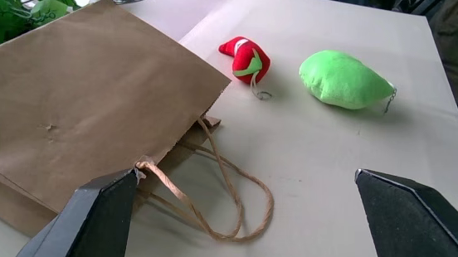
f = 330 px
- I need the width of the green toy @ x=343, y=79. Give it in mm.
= 57
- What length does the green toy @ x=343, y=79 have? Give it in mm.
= 113
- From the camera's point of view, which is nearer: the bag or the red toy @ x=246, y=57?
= bag
